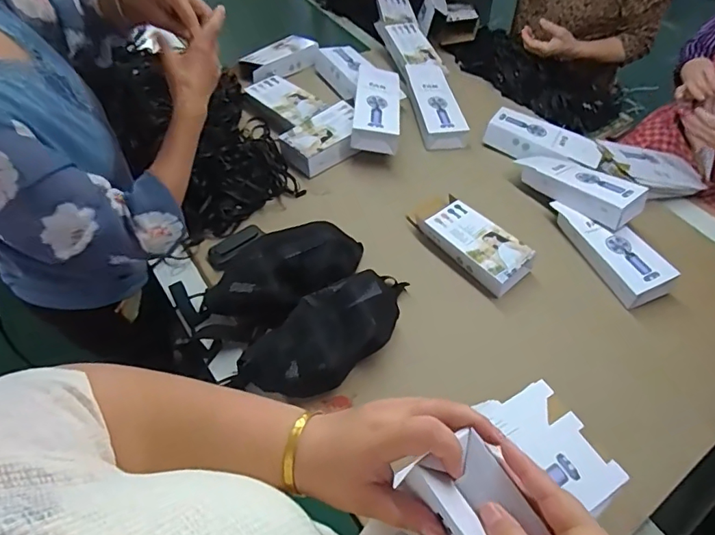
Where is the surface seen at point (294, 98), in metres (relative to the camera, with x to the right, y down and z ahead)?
(-0.133, -0.362, 1.065)

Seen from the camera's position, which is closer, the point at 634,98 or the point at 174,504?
the point at 174,504

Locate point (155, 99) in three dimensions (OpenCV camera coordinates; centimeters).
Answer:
(-39.9, -33.6, 101.1)

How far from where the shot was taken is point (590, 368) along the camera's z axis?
0.758 m

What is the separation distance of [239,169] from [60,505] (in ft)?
2.396

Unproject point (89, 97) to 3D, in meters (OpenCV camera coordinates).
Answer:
(-0.377, -0.241, 0.724)

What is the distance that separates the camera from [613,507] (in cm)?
63.1

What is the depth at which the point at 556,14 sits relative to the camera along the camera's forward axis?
1.227m

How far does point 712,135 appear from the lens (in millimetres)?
874

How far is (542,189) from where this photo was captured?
94.7 centimetres

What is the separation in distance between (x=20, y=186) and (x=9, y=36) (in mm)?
220

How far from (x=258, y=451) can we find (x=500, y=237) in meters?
0.612

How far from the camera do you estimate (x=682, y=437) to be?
2.209 ft

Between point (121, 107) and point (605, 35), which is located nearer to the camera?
point (121, 107)

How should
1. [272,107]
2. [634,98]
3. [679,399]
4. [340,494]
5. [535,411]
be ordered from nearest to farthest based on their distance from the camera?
[340,494]
[535,411]
[679,399]
[272,107]
[634,98]

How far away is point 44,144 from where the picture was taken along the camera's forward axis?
584 millimetres

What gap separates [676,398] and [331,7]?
4.237ft

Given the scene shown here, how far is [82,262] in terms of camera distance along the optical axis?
0.649 m

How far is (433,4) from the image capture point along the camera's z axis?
1235 mm

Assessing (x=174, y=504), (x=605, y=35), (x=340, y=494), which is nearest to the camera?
(x=174, y=504)

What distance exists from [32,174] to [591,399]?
787 millimetres

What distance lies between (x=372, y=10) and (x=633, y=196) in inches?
35.71

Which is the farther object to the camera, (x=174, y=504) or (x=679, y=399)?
(x=679, y=399)
